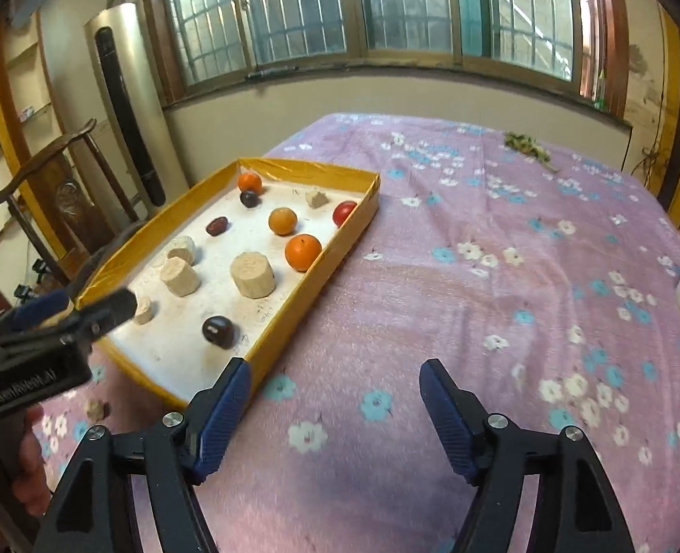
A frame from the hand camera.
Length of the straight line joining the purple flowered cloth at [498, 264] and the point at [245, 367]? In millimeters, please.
254
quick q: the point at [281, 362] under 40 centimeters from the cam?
Yes
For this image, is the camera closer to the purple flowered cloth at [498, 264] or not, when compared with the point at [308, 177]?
Yes
